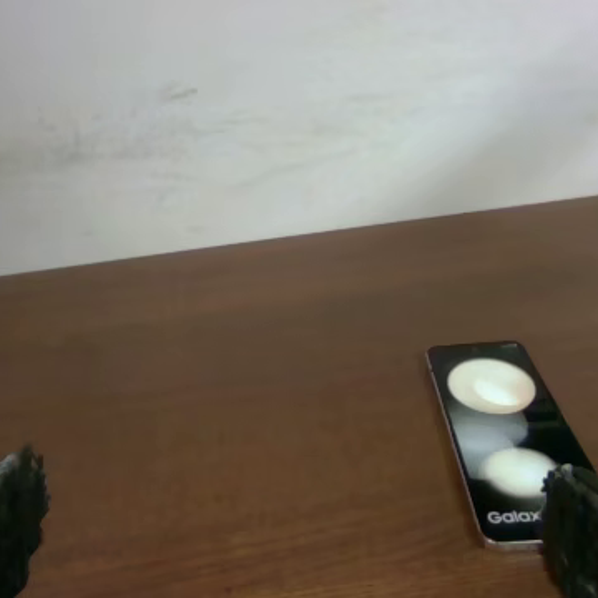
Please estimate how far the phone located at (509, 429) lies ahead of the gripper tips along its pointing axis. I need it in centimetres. Approximately 18.9 centimetres
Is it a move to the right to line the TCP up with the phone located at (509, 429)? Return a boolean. True
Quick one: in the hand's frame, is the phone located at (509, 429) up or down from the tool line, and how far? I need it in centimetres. Down: 14.2 centimetres
